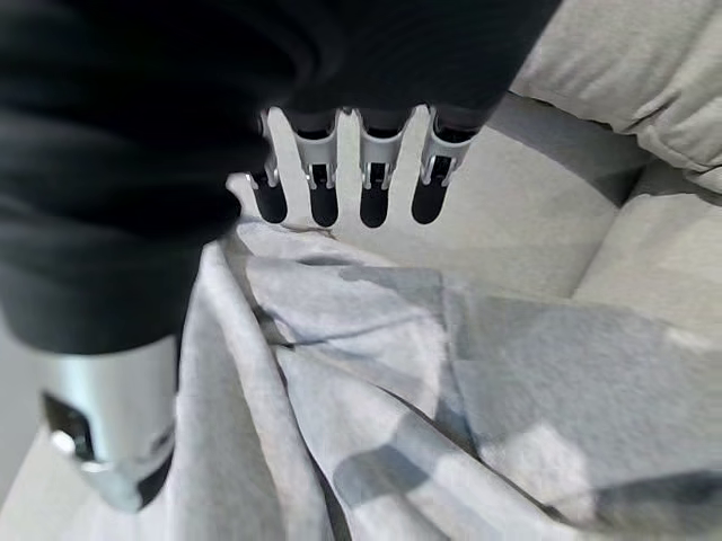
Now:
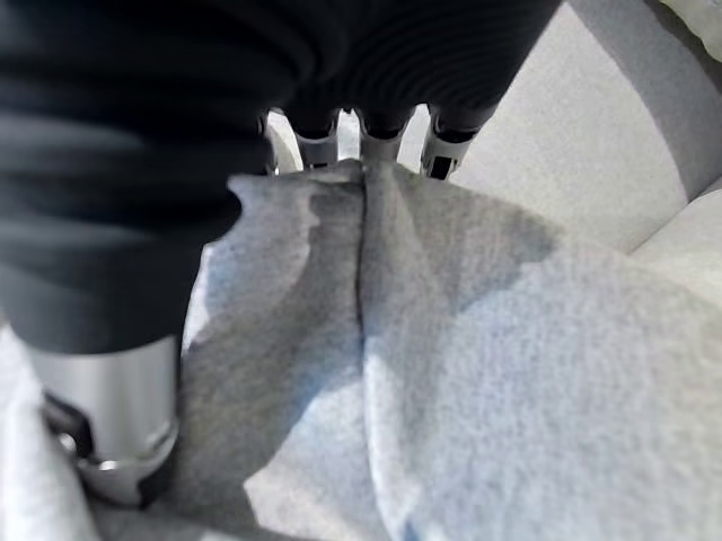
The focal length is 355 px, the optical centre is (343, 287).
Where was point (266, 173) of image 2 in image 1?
on the gripper
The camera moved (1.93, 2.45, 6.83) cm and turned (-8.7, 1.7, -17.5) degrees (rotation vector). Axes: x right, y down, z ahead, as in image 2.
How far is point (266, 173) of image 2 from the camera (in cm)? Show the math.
Same point in image 1: it moves with the camera, so can't triangulate
Depth ≈ 12.1 cm
